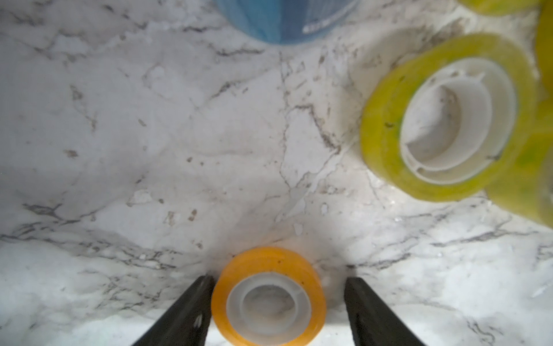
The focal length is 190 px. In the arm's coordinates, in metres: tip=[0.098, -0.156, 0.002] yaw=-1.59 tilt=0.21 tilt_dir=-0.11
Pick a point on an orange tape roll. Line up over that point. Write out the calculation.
Orange tape roll: pixel (271, 270)
Spot straight below the gripper: (279, 286)
Error right in the image ≈ -0.003 m
Error up in the image ≈ 0.017 m
Image right, in the arm's axes = (cos(yaw), sin(yaw)) = (cos(-1.59), sin(-1.59)) = (-0.019, -1.000)
Image up, in the arm's axes = (-sin(yaw), cos(yaw)) = (1.000, -0.019)
Move = error right · image right + error up · image up = -0.003 · (-0.019, -1.000) + 0.017 · (1.000, -0.019) = (0.017, 0.003) m
Target = tip + move = (0.098, -0.156) + (0.017, 0.003) = (0.115, -0.153) m
Distance to move = √(0.017² + 0.003²) = 0.017 m
Lined up before the move (within 0.02 m)? 0.017 < 0.02, so yes
